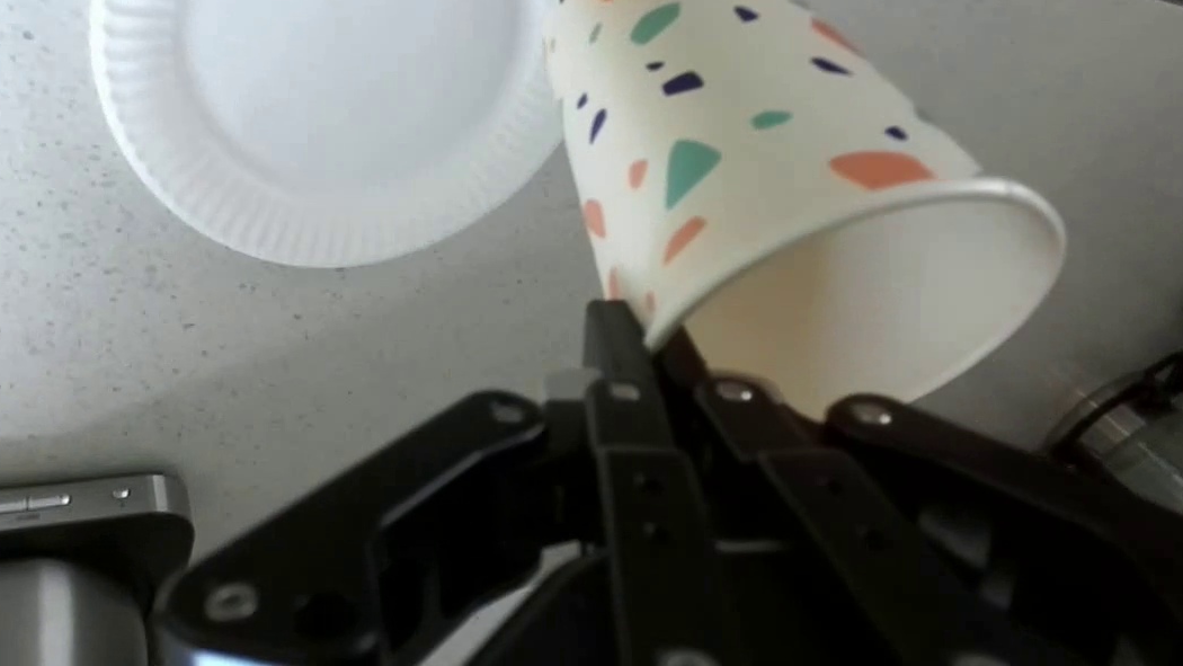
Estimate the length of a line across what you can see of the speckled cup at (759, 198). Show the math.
Physical span ≈ 13.0 cm
Edge pixels: (547, 23), (966, 370)
Span in the image = √((966 − 547)² + (370 − 23)²) = 544 px
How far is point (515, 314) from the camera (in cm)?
52.4
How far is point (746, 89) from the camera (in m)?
0.158
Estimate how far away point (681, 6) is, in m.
0.185
